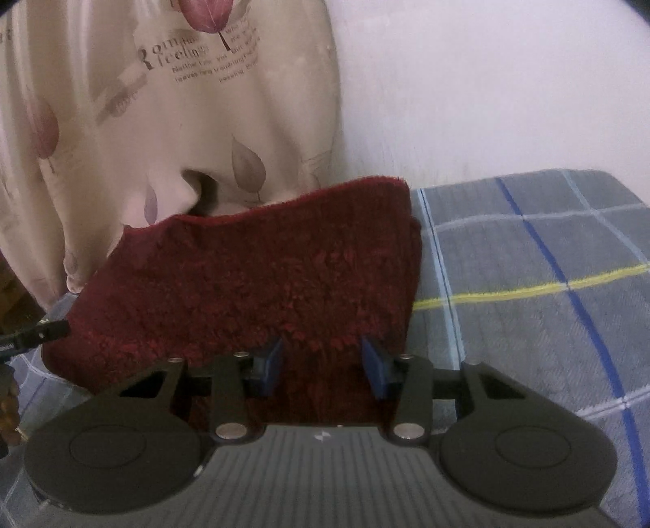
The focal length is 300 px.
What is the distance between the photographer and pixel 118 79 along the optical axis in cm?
38.3

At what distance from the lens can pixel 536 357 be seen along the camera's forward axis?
13.9 centimetres

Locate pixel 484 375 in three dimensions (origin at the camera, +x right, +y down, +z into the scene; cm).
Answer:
(4.8, 3.0, 7.4)

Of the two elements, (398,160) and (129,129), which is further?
(129,129)

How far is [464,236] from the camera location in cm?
26.0

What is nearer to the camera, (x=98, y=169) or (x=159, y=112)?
(x=159, y=112)

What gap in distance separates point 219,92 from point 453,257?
0.368 m

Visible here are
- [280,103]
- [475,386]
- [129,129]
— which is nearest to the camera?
[475,386]

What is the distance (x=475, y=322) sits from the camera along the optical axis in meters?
0.181

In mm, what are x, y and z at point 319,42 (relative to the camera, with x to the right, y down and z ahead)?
(3, -283, 294)

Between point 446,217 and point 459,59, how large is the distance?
0.215 meters

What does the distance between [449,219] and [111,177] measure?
620 millimetres

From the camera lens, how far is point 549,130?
0.286 meters

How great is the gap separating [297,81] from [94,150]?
0.461 metres

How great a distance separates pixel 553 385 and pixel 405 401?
12.7cm

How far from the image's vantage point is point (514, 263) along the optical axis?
0.210m

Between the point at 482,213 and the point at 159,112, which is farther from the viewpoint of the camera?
the point at 159,112

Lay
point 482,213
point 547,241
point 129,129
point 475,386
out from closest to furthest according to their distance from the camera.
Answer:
point 475,386, point 547,241, point 482,213, point 129,129

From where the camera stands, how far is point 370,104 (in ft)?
1.138

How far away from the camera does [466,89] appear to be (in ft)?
0.982

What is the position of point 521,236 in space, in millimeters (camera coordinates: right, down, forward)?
(190, -32, 233)

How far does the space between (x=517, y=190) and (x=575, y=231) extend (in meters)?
0.101

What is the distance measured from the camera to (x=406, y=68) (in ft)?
1.007
